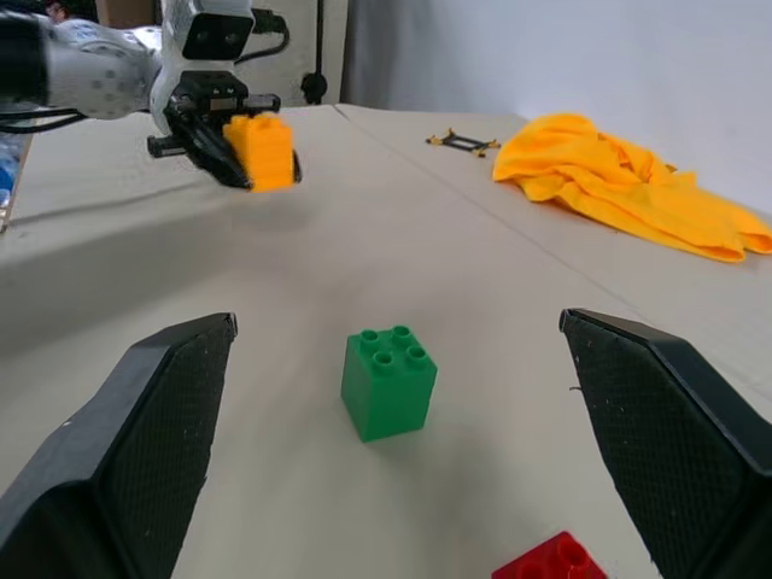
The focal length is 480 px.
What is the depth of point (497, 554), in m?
0.181
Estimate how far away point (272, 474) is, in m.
0.198
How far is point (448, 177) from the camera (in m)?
0.570
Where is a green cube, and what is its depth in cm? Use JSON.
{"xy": [390, 373], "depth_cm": 20.8}
